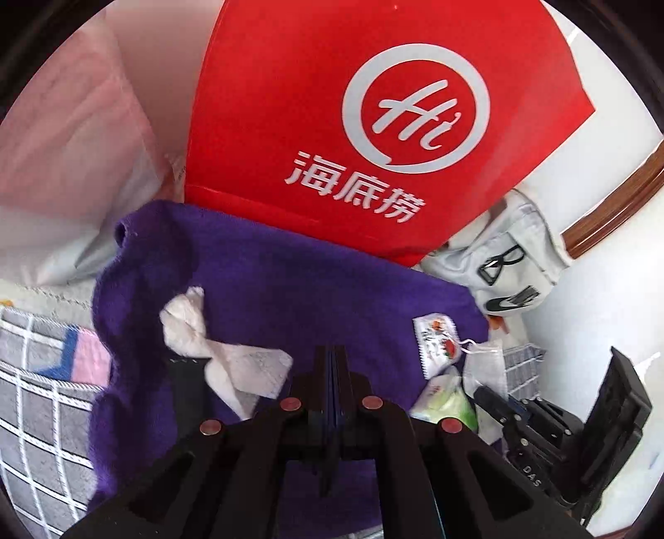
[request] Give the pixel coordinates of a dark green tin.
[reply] Dark green tin not visible
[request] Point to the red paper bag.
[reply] (332,125)
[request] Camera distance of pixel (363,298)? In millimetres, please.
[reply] ~228 millimetres
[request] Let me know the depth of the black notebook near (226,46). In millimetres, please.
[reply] Not in frame
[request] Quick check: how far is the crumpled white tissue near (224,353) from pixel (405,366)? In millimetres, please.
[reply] ~159 millimetres
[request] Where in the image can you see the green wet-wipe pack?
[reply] (446,402)
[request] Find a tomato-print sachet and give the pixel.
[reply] (435,344)
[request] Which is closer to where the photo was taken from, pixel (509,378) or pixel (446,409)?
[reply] Pixel (446,409)
